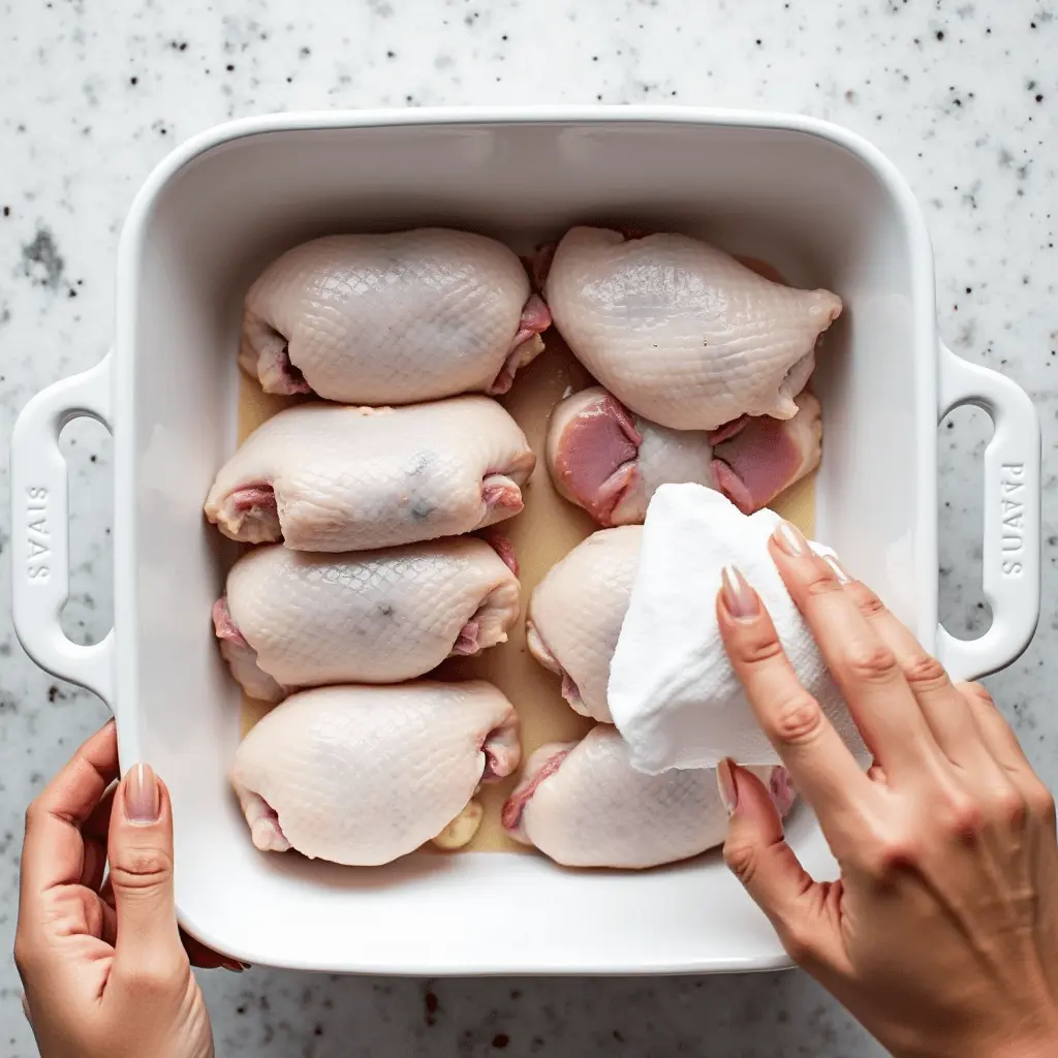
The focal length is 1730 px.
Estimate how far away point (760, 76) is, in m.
0.616
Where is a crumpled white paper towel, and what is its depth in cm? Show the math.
Pixel: (688, 644)
Endpoints: (703, 487), (705, 766)
Size in pixels = √((705 - 703)² + (766 - 487)²) = 279 px
Actual size ≈ 8.4 cm
Depth = focal length · actual size / size in pixels = 1730 · 8.4 / 279 = 52.1 cm
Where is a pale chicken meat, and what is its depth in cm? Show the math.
Pixel: (373, 476)
Endpoints: (209, 495), (532, 457)
Size in pixels = √((532 - 209)² + (495 - 457)²) = 325 px
Actual size ≈ 11.0 cm
Depth = focal length · actual size / size in pixels = 1730 · 11.0 / 325 = 58.6 cm
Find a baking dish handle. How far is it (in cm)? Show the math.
Pixel: (52, 530)
Endpoints: (55, 384), (55, 673)
Size in pixels = 673 - 384 = 289 px
Actual size ≈ 9.1 cm
Depth = focal length · actual size / size in pixels = 1730 · 9.1 / 289 = 54.5 cm
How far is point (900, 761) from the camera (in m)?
0.485
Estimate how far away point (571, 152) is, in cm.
56.1
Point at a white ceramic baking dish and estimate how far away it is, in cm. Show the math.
Pixel: (517, 205)
Endpoints: (109, 701), (924, 234)
Size in pixels = √((924 - 109)² + (701 - 234)²) = 939 px
Actual size ≈ 30.9 cm
Depth = focal length · actual size / size in pixels = 1730 · 30.9 / 939 = 56.9 cm
